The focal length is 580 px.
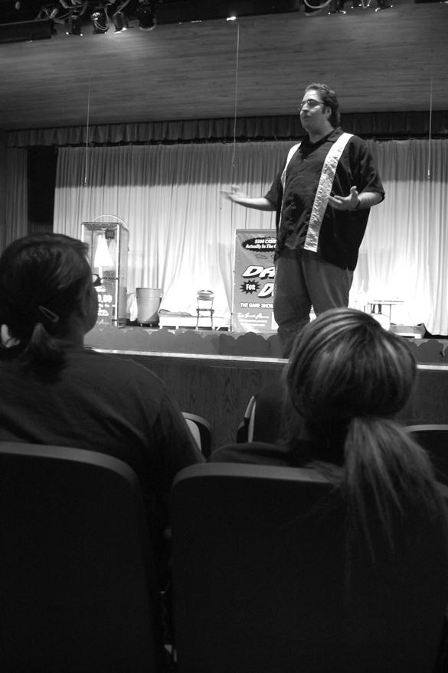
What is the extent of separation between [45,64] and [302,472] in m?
6.73

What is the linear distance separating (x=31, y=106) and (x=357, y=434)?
8205mm

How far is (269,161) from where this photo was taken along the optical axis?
8500 mm

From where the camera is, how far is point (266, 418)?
122 centimetres

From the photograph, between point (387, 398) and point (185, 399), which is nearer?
point (387, 398)

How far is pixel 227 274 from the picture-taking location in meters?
8.76

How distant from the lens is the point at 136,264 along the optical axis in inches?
358

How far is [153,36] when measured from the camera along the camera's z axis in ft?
18.2

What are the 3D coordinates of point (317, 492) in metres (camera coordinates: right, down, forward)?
(0.10, 0.17, 0.64)

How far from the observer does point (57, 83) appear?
6.86m

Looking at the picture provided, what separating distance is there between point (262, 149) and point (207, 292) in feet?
7.61

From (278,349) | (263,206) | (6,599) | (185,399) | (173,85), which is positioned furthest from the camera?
(173,85)

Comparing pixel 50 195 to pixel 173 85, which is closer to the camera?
pixel 173 85

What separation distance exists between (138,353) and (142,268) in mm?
7114

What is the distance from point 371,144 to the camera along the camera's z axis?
26.2 ft

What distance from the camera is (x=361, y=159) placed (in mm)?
2289

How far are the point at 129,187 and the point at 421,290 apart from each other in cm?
466

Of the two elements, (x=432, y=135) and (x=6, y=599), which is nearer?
(x=6, y=599)

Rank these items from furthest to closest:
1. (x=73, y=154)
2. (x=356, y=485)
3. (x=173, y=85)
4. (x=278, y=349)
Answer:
(x=73, y=154), (x=173, y=85), (x=278, y=349), (x=356, y=485)

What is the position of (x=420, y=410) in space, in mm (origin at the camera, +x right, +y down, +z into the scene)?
(622, 235, 1836)

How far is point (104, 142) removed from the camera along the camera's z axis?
8.51 metres

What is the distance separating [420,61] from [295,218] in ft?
15.1

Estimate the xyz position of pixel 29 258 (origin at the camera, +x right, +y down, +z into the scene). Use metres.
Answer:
(-0.32, -0.13, 0.95)
